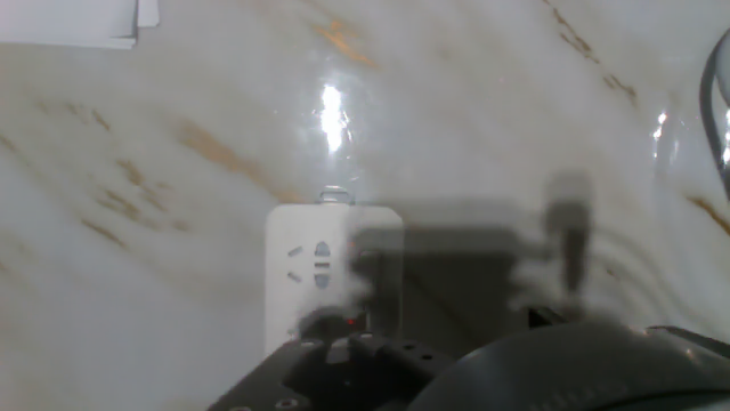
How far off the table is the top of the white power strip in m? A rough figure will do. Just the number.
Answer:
0.03
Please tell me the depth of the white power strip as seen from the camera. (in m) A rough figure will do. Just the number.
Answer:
0.27
